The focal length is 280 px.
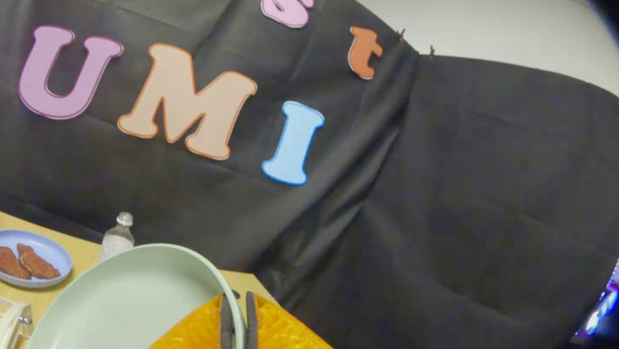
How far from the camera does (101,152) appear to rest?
602mm

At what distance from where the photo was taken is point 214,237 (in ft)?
2.699

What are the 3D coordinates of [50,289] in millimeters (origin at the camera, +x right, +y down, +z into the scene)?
(-454, 246, 305)

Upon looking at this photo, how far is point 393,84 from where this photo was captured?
1.227 m

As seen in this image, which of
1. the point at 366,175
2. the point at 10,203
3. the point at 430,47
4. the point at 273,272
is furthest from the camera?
the point at 430,47

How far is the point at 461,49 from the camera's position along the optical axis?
4.121 feet

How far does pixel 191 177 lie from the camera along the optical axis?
765mm

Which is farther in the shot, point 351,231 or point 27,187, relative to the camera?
point 351,231

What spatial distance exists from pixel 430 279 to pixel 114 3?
145.1 cm

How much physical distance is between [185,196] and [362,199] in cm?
71.9

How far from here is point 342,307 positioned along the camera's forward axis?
99.6 cm

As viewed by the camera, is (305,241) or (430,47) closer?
(305,241)

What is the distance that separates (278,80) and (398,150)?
2.036 ft

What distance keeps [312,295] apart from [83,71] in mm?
1225

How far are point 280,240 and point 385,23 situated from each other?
1257mm

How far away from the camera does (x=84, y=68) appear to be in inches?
20.93

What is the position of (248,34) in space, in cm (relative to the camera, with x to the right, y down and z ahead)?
(-17.1, -52.9, 80.3)

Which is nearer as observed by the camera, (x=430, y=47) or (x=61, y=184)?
(x=61, y=184)

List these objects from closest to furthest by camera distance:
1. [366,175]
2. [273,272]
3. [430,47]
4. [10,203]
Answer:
[10,203] → [273,272] → [366,175] → [430,47]

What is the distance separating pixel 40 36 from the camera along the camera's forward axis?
0.418 m

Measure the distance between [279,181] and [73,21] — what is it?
89.1cm

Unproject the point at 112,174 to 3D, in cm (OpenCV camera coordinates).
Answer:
(-52.8, -0.4, 63.0)

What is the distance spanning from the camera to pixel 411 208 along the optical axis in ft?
3.465
